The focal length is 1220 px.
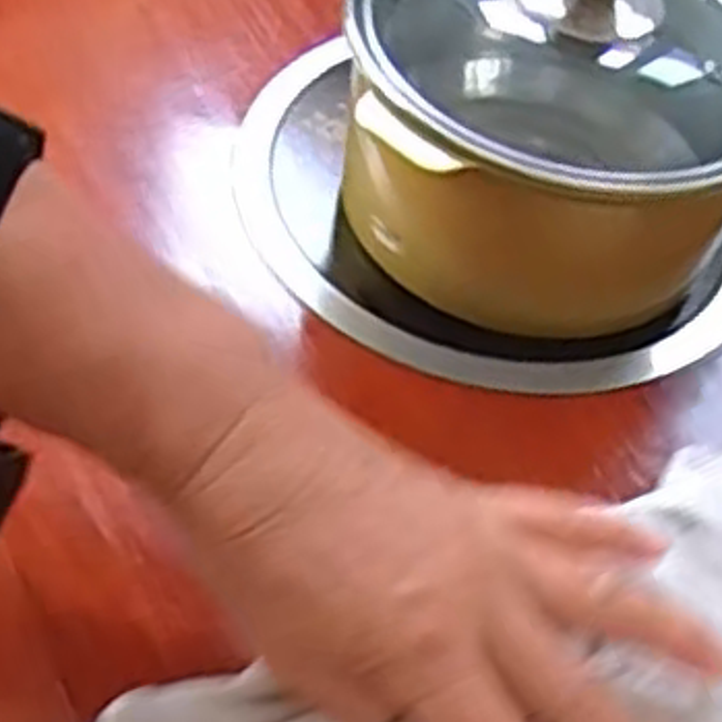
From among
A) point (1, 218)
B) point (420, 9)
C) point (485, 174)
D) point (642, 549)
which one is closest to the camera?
point (1, 218)

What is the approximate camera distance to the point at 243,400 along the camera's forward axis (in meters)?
0.311

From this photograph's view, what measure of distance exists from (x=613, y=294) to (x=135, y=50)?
24.2 centimetres

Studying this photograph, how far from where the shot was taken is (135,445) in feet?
0.995

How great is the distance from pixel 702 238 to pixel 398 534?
0.200m

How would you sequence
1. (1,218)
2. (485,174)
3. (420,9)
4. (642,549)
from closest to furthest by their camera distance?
1. (1,218)
2. (642,549)
3. (485,174)
4. (420,9)

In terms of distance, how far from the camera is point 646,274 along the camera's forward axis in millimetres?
454

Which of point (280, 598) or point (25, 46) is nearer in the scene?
point (280, 598)

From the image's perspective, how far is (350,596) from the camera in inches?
11.99

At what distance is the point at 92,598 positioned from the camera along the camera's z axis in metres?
0.369

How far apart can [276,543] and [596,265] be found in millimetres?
186

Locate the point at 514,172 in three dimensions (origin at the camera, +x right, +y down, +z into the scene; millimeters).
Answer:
(49, -60, 398)

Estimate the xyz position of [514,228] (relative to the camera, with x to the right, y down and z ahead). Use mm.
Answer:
(51, -44, 417)

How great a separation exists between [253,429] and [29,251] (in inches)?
2.76

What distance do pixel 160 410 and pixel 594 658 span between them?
150mm

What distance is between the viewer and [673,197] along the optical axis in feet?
1.383

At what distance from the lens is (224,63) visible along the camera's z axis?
1.783 ft

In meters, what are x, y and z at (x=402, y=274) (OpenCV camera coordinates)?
(0.016, -0.033, 0.471)

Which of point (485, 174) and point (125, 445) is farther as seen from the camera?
point (485, 174)

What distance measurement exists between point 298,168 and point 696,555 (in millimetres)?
235

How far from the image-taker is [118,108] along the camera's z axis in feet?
1.709

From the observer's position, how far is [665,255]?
44.8cm
